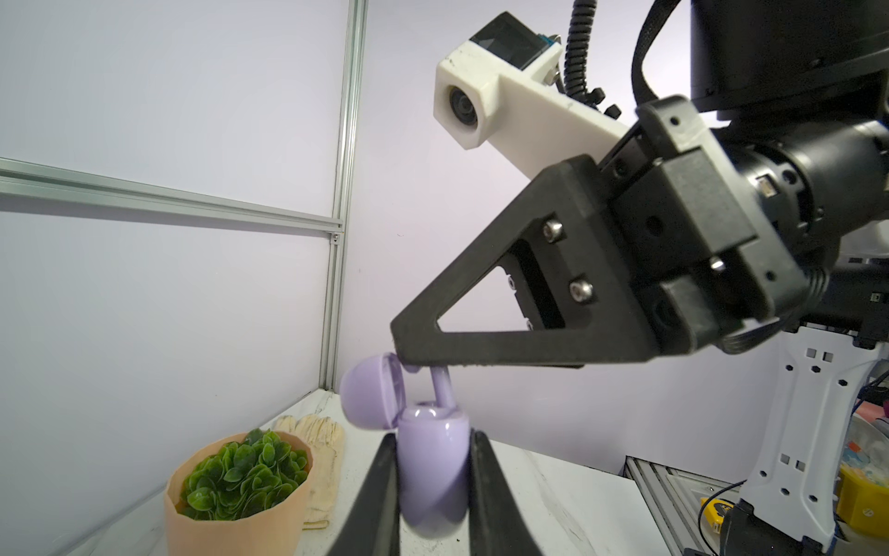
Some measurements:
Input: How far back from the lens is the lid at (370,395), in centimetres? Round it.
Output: 9 cm
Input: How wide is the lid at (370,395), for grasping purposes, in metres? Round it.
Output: 0.02 m
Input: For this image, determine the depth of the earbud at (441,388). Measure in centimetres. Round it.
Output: 10 cm
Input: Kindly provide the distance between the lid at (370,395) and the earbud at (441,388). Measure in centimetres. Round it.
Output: 2 cm
